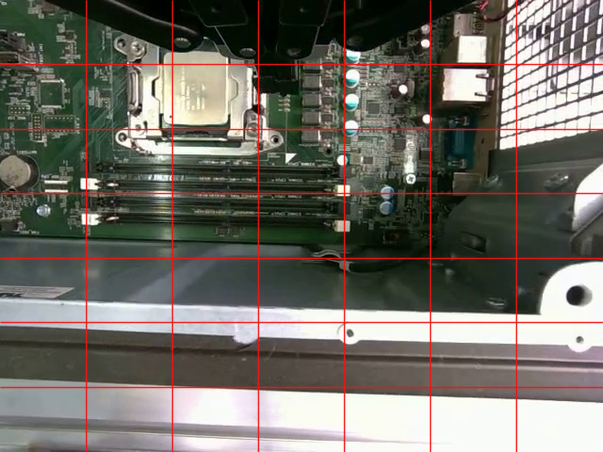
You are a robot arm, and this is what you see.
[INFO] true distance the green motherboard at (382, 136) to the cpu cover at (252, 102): 3.1 in
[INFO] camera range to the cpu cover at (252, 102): 8.6 in
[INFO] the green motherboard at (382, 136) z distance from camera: 8.8 in
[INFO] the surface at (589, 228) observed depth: 3.6 in
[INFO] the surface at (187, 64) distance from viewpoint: 8.5 in
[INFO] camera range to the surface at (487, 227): 5.5 in
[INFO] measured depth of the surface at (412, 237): 9.0 in
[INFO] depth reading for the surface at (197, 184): 9.0 in
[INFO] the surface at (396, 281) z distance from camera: 6.2 in
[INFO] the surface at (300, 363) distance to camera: 3.2 in
